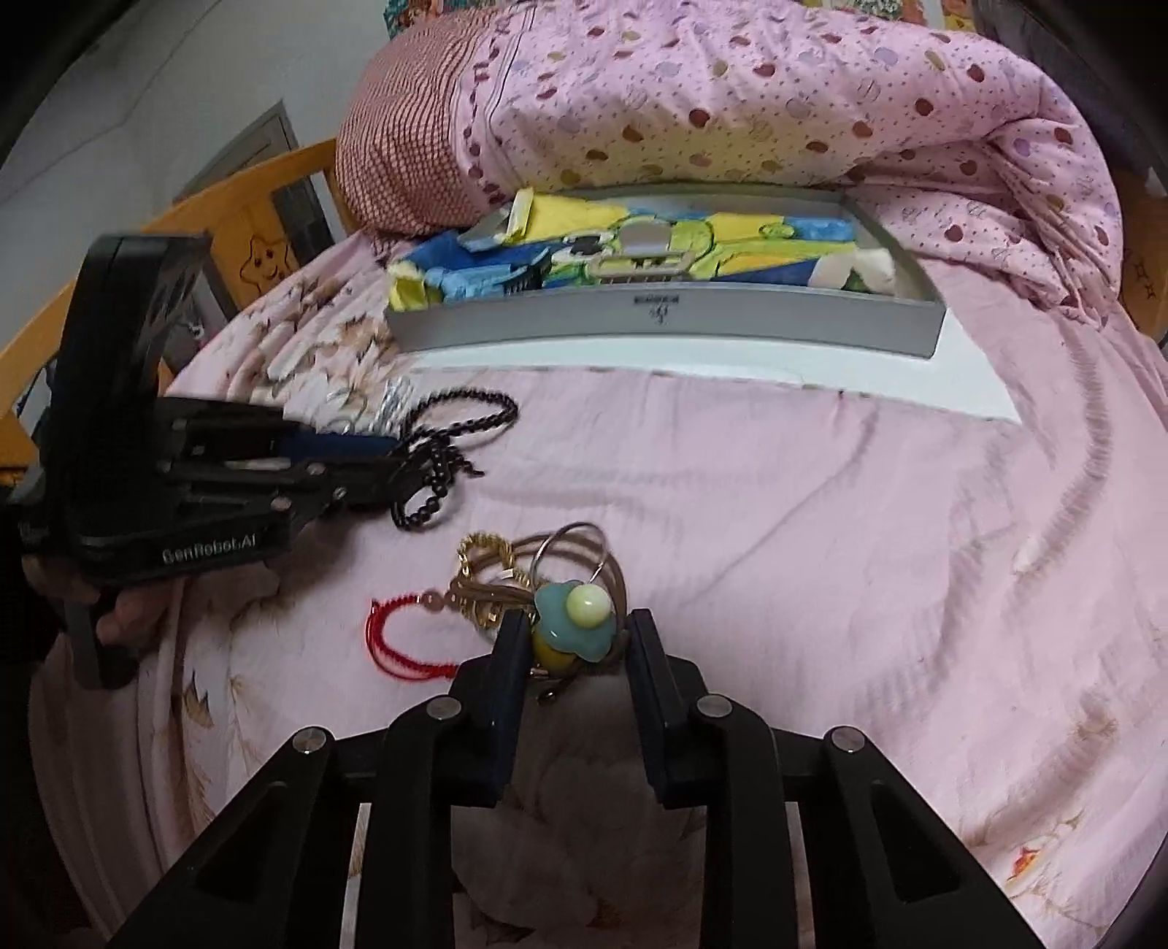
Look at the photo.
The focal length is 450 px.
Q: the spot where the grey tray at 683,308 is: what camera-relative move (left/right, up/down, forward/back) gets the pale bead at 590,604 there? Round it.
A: 5 cm to the right, 13 cm up, 10 cm forward.
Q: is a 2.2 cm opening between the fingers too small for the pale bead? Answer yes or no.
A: No.
